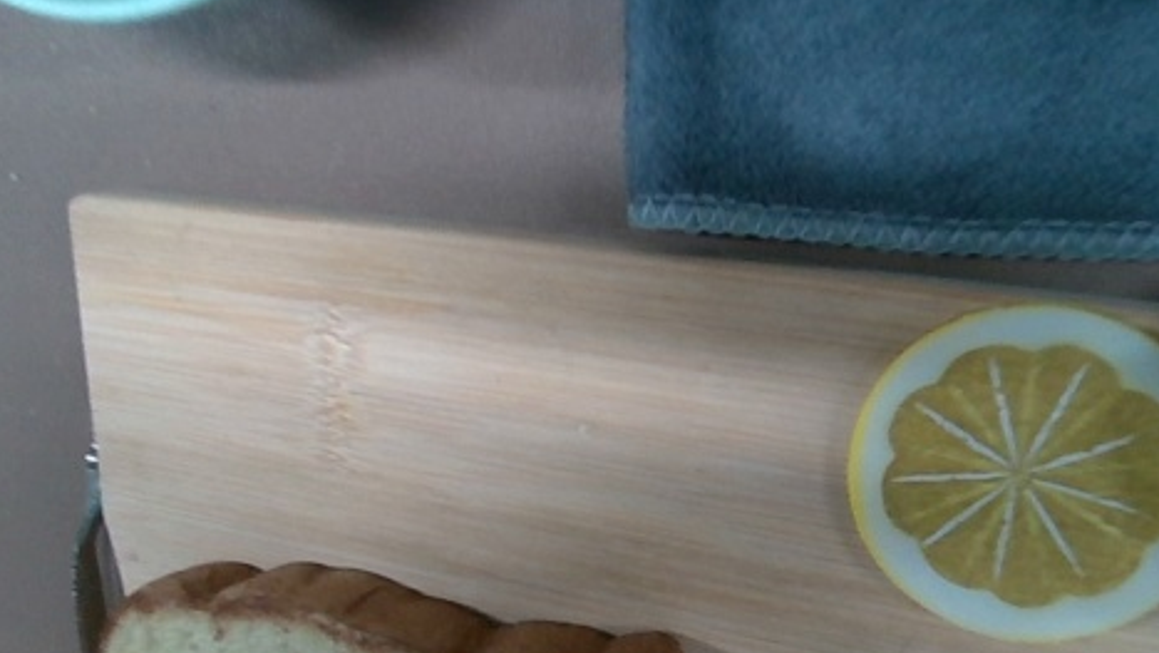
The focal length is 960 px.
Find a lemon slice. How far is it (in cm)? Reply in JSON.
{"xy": [1043, 463], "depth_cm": 15.9}
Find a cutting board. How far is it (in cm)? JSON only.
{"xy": [519, 425], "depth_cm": 19.4}
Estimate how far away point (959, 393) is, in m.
0.160
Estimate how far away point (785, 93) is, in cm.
16.4
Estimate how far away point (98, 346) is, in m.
0.225
